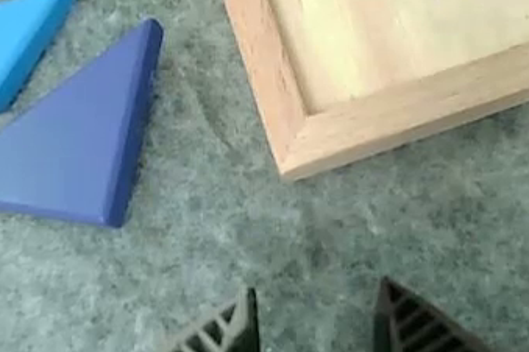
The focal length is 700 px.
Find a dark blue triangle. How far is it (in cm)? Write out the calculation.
Pixel: (61, 164)
Edges: (38, 104), (124, 216)
Size in pixels = sqrt((124 - 38)^2 + (216 - 104)^2) = 141 px
Physical size: about 3.1 cm
Depth = focal length * physical size / size in pixels = 700 * 3.1 / 141 = 15.4 cm
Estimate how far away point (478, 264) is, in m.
0.140
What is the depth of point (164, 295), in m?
0.148
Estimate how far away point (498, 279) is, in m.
0.139
